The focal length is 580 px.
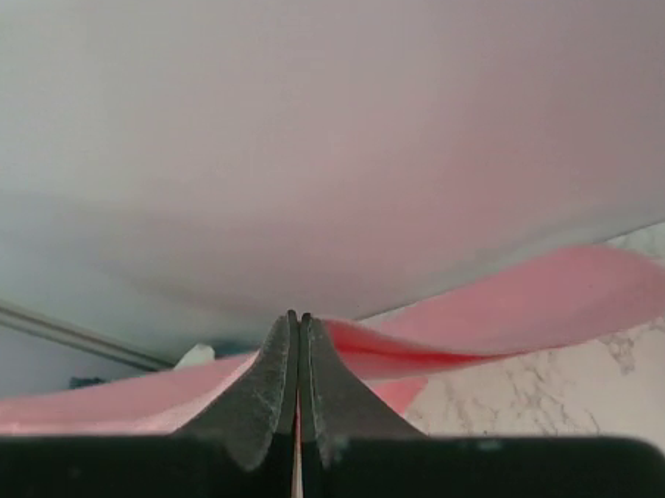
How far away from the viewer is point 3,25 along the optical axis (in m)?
0.403

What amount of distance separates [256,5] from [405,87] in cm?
12.4

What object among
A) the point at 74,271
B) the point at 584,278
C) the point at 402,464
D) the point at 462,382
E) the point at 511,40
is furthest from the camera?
the point at 74,271

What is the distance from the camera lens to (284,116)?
0.468 meters

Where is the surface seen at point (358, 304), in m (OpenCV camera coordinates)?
(0.034, 0.076, 0.780)

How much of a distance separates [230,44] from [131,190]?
0.234 metres

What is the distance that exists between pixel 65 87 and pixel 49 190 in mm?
172

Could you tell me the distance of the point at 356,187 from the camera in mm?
546

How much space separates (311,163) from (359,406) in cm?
44.3

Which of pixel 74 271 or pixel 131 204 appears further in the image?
pixel 74 271

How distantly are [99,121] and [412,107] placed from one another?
0.875ft

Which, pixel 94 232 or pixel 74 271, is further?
pixel 74 271

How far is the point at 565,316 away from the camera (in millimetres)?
573

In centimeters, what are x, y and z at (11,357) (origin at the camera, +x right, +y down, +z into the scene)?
(-50.8, 17.2, 88.0)

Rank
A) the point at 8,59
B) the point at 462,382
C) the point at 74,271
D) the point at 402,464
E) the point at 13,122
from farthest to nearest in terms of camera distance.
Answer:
the point at 74,271 > the point at 462,382 > the point at 13,122 > the point at 8,59 > the point at 402,464

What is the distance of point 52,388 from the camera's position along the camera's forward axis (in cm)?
91.0

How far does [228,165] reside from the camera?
530 mm

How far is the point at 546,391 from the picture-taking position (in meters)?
0.569

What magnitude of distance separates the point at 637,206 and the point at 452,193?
170mm

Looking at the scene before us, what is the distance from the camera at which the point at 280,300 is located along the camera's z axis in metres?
0.787

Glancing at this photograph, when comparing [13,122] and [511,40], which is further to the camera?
[13,122]

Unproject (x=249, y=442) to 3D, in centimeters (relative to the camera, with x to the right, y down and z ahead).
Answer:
(-1.1, 2.4, 7.2)

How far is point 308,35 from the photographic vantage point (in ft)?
1.295
